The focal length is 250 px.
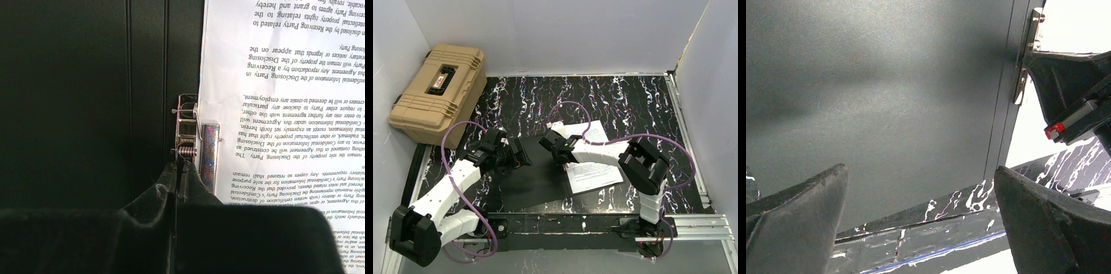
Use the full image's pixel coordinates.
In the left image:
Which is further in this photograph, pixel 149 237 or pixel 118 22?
pixel 118 22

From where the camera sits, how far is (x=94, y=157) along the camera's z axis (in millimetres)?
151

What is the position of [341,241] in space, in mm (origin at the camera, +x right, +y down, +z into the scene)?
(119, 78, 178)

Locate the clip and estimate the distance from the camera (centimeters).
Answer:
[186, 134], 14.8 centimeters

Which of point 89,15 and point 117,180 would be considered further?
point 117,180

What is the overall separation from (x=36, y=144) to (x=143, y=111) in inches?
2.58

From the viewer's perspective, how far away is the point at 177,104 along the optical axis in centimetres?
14.3

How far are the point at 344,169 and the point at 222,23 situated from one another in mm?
124

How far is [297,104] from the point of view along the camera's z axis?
146mm

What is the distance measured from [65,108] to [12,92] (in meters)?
0.029

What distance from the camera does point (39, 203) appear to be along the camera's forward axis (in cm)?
15.8

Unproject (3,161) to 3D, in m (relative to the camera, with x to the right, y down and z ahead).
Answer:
(-0.106, 0.015, 0.150)

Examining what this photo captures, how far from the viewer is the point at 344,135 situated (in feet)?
0.501

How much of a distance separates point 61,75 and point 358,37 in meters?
0.168

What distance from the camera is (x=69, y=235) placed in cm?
3.1

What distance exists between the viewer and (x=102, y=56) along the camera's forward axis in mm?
135

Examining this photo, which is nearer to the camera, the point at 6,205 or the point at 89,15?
the point at 89,15

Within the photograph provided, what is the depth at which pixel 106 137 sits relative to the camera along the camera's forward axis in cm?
14.8
